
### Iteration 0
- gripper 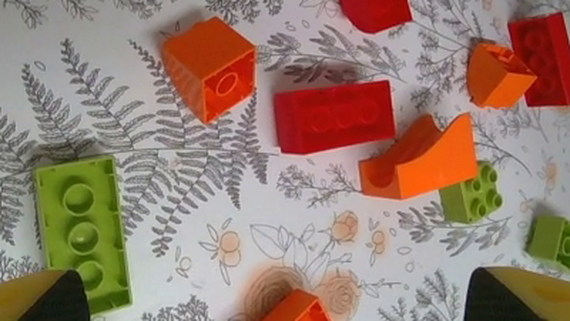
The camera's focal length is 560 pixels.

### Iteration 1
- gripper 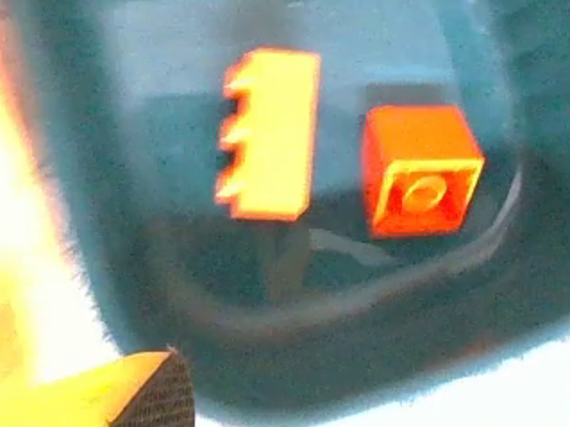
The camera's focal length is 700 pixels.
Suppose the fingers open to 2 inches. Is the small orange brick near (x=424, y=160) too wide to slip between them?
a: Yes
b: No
b: No
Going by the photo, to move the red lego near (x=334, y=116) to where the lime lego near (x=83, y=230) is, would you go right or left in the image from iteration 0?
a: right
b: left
b: left
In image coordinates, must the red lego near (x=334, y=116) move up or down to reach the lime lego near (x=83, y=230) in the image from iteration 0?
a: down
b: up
a: down
